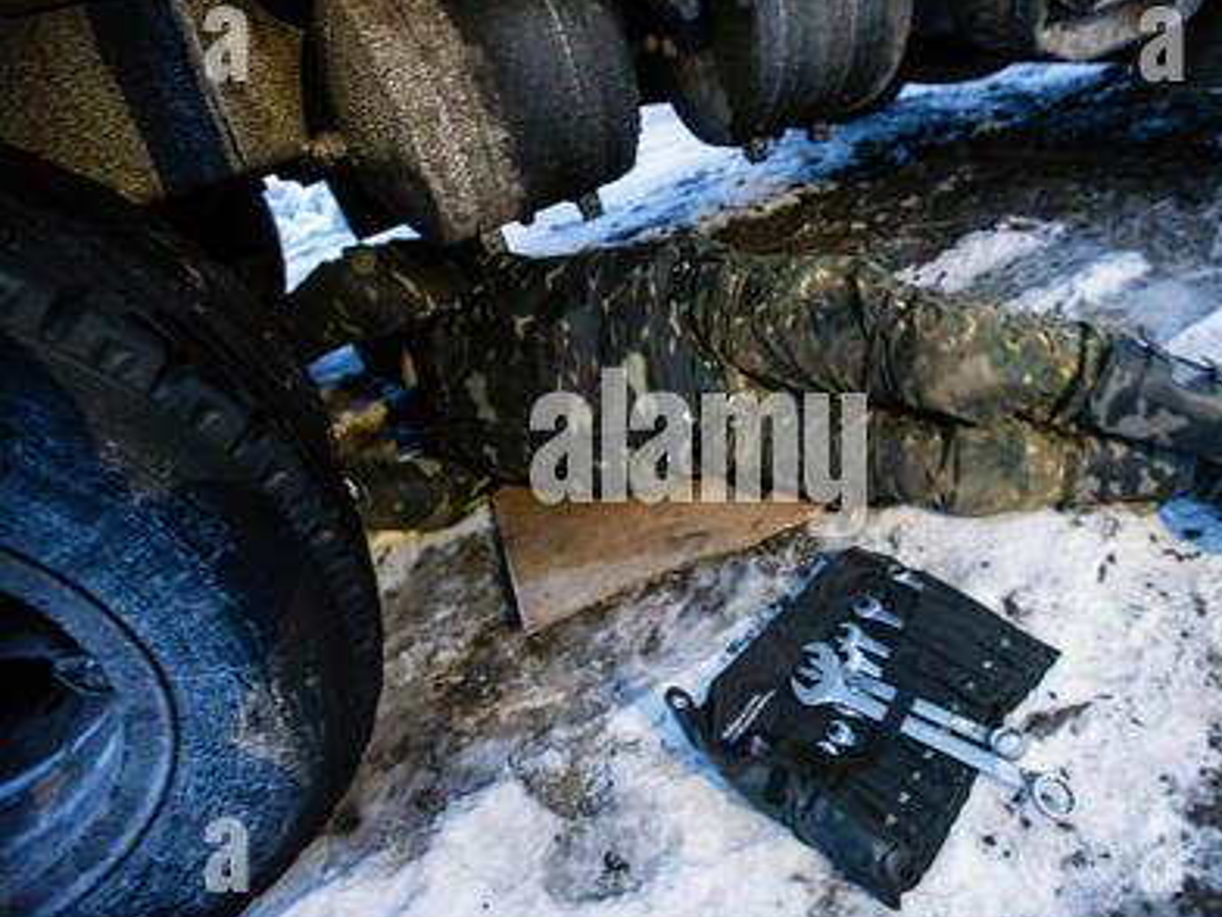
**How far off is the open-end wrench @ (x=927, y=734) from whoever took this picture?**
About 30.7 inches.

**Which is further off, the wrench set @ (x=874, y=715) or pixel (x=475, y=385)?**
Pixel (x=475, y=385).

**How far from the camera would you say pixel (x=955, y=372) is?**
About 35.2 inches.

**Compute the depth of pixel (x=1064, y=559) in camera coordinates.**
About 35.9 inches.

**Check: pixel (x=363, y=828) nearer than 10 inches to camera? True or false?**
False.

